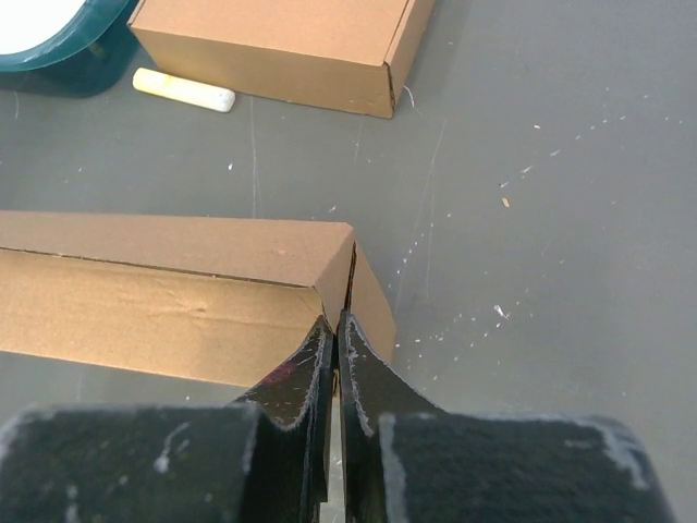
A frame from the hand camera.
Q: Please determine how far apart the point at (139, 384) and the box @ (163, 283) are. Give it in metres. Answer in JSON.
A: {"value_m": 0.232}
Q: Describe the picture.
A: A dark two-fingered gripper is at the corner of a long cardboard box on a grey surface, with another cardboard box, a pale yellow and white stick-like object, a teal container and scattered pale bits around.
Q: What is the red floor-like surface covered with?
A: The surface is grey, not red, and it has small pale bits scattered on it.
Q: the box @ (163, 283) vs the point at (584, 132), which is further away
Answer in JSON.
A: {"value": "point at (584, 132)"}
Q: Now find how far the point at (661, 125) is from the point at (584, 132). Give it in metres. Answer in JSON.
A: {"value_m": 0.059}
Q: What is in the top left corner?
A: It is a teal container with something white inside, partly out of view.
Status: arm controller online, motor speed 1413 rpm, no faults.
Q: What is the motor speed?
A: 1413 rpm
